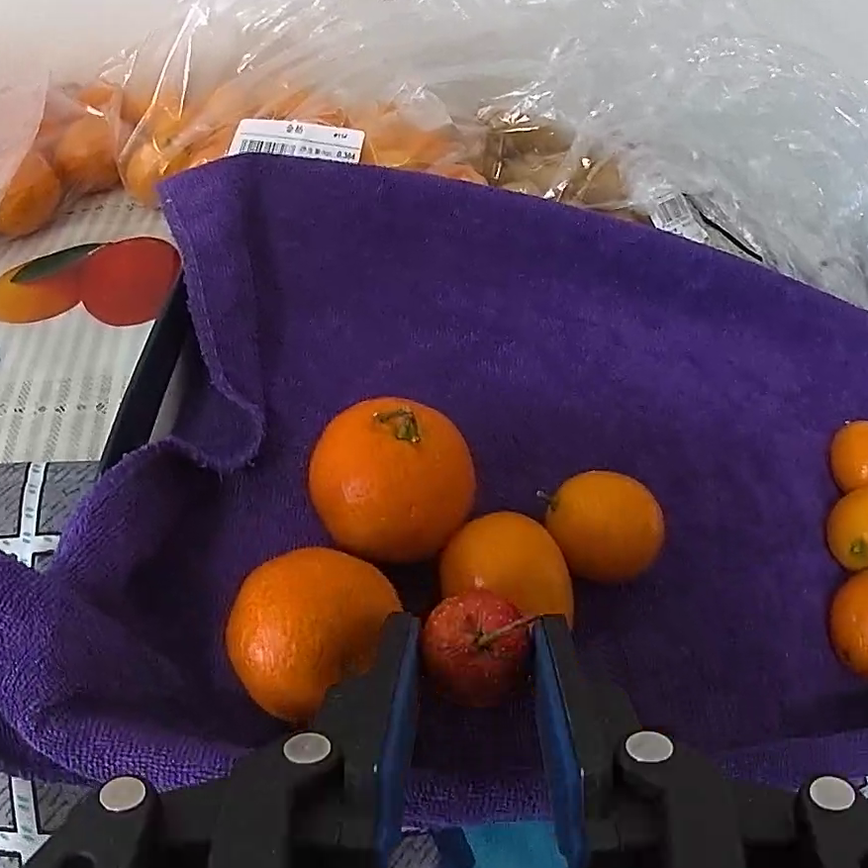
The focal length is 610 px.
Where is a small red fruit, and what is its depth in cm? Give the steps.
Location: (475, 636)
Endpoints: (469, 705), (480, 589)
Size in pixels = √((480 - 469)² + (705 - 589)²) = 117 px
Actual size ≈ 2.3 cm
Distance = focal length × actual size / size in pixels = 610 × 2.3 / 117 = 12.0 cm
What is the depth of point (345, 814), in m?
0.068
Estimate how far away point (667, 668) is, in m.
0.165
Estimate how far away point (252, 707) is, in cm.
12.9
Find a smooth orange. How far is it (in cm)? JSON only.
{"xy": [305, 619], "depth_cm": 11.8}
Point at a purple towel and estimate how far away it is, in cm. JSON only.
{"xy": [574, 341], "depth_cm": 22.9}
